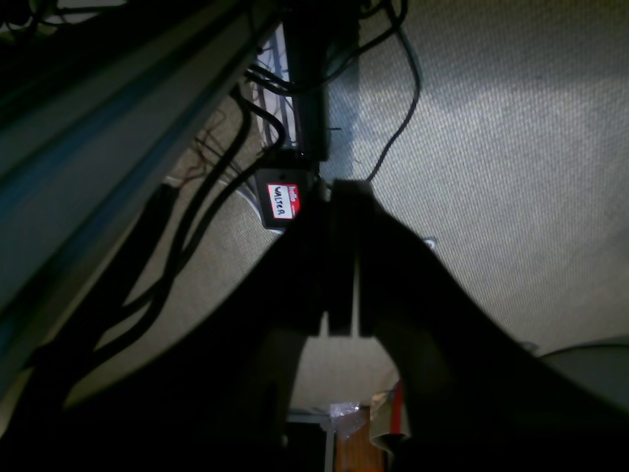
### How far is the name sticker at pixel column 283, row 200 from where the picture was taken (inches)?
about 24.6 in

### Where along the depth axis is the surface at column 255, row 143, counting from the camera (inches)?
about 25.5 in

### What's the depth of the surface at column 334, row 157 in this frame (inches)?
about 25.6 in

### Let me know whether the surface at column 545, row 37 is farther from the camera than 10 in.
yes

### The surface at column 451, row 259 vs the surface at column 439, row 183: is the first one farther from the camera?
yes

